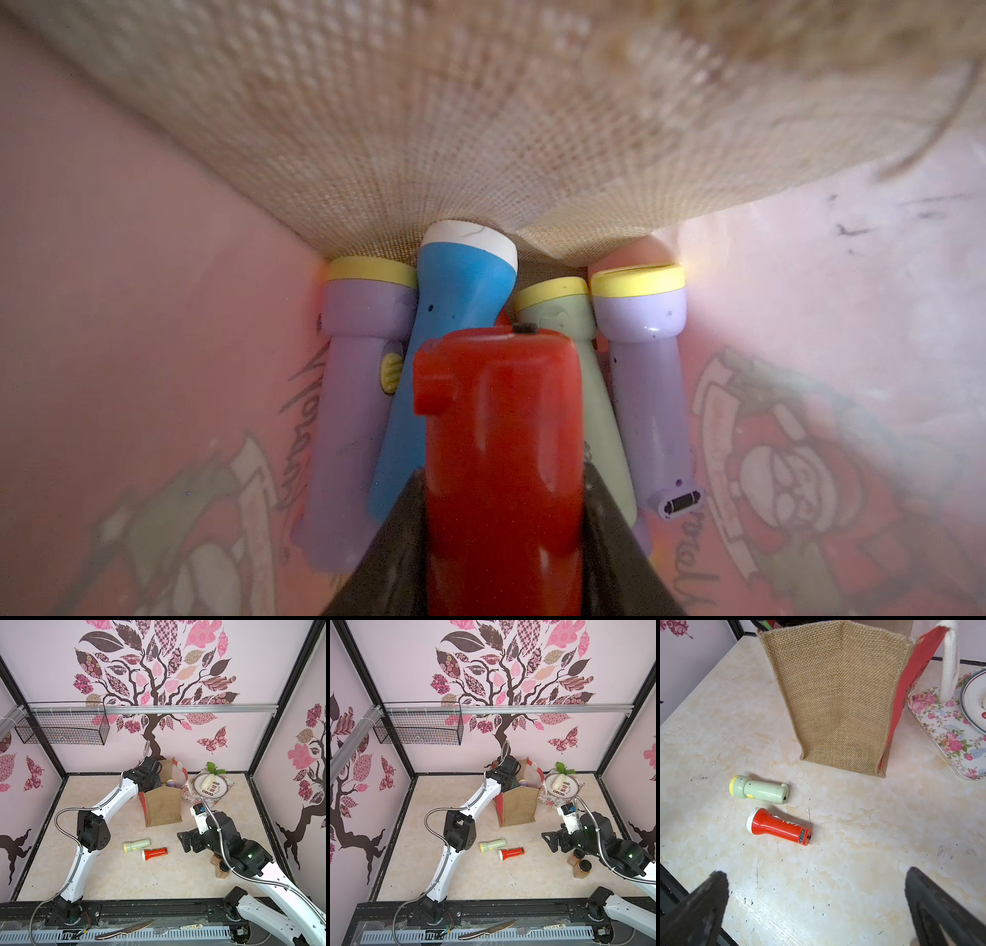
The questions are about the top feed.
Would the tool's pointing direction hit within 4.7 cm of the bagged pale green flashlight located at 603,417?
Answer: No
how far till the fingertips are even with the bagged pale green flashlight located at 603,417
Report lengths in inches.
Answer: Roughly 2.6 in ahead of the tips.
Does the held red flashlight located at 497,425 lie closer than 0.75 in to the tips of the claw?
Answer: No
